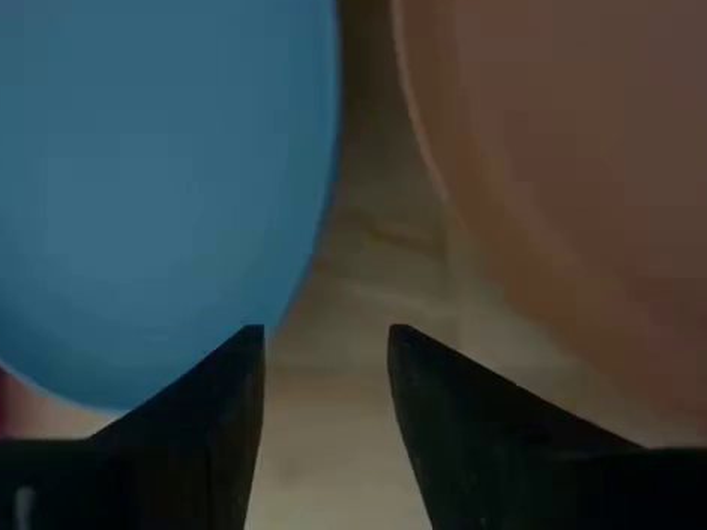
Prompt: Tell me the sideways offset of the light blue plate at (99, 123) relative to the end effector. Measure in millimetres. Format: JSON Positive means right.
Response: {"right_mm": -77}

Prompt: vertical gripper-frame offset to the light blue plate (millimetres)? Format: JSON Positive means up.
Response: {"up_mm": 44}

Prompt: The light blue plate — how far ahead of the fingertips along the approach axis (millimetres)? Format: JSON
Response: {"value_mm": 78}

